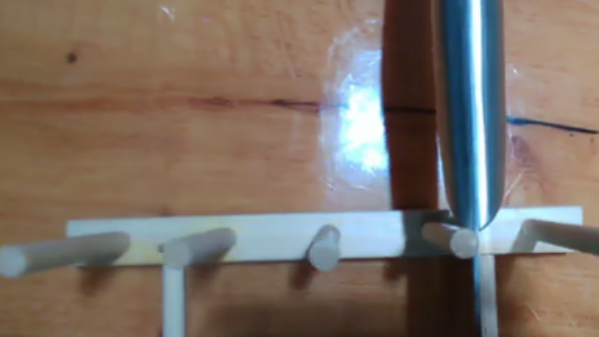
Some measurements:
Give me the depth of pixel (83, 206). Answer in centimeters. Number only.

31.6

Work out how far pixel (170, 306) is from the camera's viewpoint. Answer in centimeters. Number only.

29.9

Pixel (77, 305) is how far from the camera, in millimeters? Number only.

312

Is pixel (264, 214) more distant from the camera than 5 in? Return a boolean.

True

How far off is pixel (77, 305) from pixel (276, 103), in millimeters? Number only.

122

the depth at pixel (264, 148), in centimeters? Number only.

31.3

